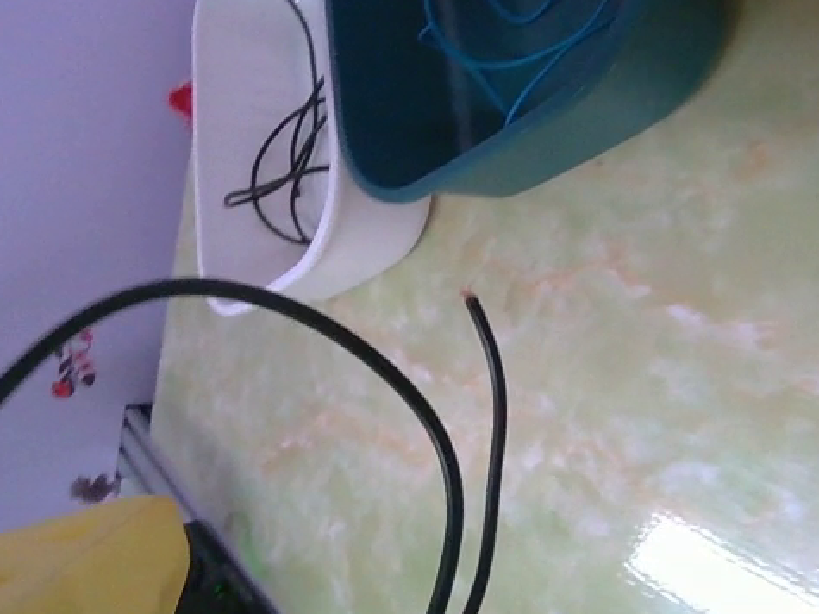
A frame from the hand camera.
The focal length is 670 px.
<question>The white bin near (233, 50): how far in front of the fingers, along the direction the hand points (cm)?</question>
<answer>39.4 cm</answer>
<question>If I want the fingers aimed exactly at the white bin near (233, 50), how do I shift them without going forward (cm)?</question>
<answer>left by 18.3 cm, up by 1.1 cm</answer>
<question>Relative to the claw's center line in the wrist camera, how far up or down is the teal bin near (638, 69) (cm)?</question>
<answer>up by 3.9 cm</answer>
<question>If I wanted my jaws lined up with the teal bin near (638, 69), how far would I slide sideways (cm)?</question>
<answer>right by 3.8 cm</answer>
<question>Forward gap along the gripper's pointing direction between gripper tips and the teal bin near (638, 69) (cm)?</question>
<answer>13.8 cm</answer>
